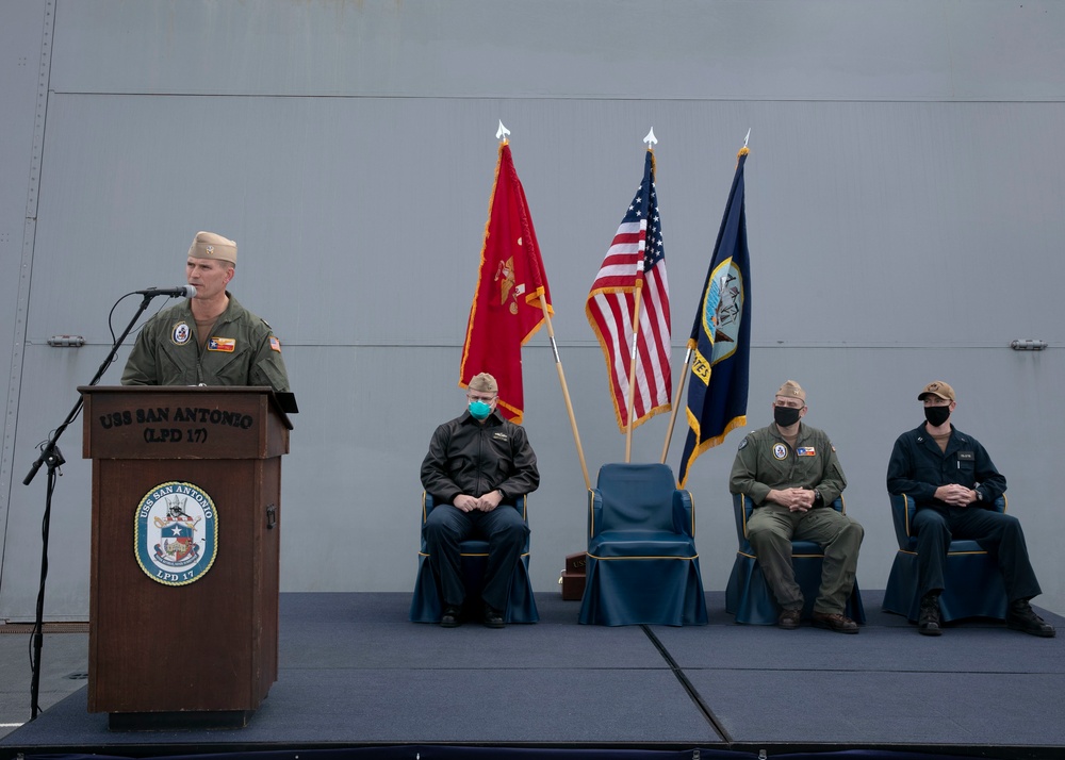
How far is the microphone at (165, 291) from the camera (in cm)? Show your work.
Edges: (132, 292), (196, 292)
Physical size across the line of sight ~ 20.4 cm
Size in pixels = 196 - 132 = 64 px
Focal length ~ 880 px
Depth = focal length * physical size / size in pixels = 880 * 20.4 / 64 = 280.5 cm
